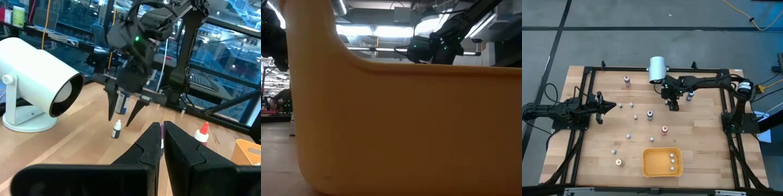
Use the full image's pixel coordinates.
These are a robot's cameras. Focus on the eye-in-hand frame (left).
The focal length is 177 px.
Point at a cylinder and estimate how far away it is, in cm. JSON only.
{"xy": [32, 79], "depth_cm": 31.5}
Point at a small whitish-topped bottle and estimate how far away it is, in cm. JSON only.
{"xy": [116, 130], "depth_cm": 43.0}
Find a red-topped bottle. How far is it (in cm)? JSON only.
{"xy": [202, 132], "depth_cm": 36.9}
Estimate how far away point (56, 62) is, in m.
0.347
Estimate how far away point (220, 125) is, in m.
0.743
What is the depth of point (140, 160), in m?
0.060
